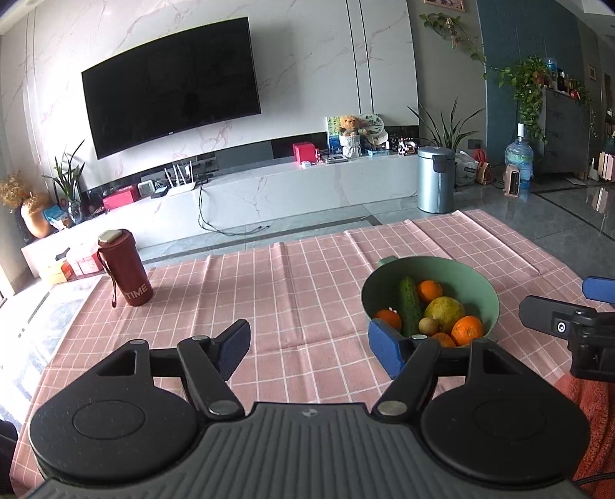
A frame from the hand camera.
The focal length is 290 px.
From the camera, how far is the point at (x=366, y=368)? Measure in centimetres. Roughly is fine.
36cm
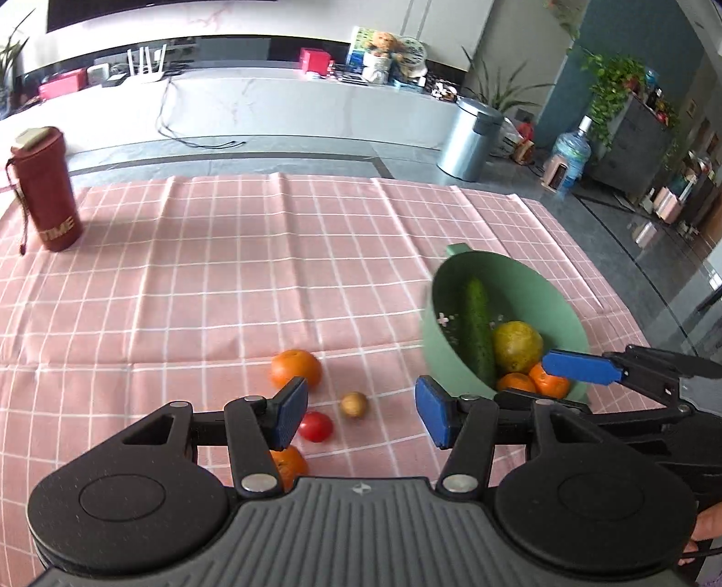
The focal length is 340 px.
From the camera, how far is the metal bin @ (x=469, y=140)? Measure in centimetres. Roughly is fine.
147cm
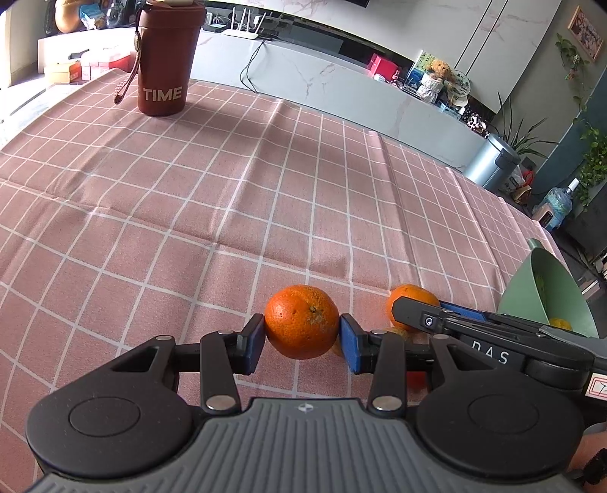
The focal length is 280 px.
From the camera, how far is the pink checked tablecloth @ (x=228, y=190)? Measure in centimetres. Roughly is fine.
25cm
